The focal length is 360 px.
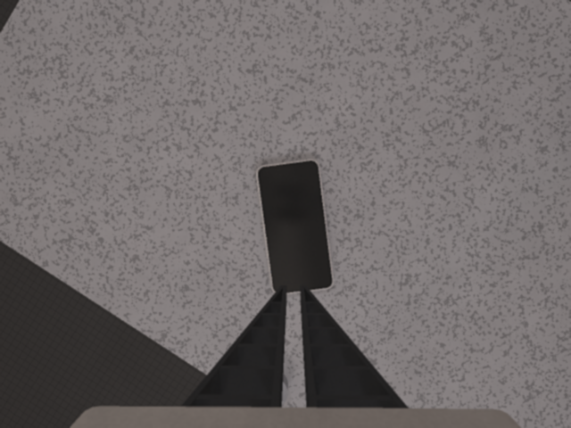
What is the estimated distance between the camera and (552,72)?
0.416 meters

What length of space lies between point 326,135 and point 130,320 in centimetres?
32.8

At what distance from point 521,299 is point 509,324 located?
0.033 metres

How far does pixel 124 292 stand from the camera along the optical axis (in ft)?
1.452

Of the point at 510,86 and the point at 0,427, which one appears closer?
the point at 510,86

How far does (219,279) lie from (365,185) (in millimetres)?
209

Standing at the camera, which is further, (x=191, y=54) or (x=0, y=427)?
(x=0, y=427)

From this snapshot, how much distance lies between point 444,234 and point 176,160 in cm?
33.3

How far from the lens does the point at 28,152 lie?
43.4cm

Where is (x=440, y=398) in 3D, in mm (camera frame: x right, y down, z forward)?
(190, 227, 443)

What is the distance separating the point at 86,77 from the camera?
0.427 meters

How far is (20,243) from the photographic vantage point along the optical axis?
0.441 meters

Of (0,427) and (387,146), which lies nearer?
(387,146)

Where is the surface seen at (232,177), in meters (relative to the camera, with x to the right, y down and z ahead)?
(-0.064, -0.043, 0.431)

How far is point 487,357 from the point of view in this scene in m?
0.439

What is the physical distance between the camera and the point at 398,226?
0.431 m

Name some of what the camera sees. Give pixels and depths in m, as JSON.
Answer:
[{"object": "phone", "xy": [295, 226], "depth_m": 0.425}]

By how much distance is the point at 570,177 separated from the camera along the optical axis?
423 mm
